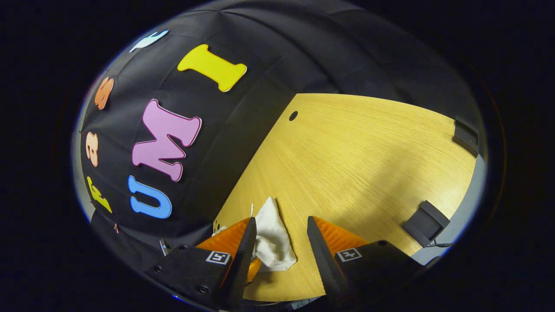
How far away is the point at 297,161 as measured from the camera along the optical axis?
1.446 ft

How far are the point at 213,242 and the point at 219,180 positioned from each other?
65.5 cm

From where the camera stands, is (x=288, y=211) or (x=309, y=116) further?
(x=309, y=116)

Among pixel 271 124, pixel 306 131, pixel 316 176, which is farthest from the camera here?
pixel 271 124

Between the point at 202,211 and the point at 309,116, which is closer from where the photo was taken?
the point at 309,116

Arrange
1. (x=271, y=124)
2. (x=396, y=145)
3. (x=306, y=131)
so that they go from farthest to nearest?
(x=271, y=124)
(x=306, y=131)
(x=396, y=145)

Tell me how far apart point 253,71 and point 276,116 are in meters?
0.279

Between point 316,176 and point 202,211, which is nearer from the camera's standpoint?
point 316,176

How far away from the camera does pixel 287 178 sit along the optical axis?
0.437 metres

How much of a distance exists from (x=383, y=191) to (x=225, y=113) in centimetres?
60.8

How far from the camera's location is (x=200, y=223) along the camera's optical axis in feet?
2.411

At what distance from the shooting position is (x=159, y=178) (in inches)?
19.43

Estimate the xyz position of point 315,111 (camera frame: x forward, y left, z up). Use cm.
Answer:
(48.3, -14.3, 20.7)

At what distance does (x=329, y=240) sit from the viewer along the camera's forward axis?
0.296 ft

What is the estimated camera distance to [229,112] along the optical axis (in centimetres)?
53.8

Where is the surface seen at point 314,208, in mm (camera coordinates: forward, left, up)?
(300, -85, -130)

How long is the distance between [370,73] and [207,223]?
135.9 centimetres

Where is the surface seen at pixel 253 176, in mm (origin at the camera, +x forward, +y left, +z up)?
(635, 116, -90)

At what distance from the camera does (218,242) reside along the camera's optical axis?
85 mm

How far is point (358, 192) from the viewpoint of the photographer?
236mm

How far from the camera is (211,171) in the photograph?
0.634 metres

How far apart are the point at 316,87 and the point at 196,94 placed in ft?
1.884

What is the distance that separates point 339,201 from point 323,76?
2.147ft
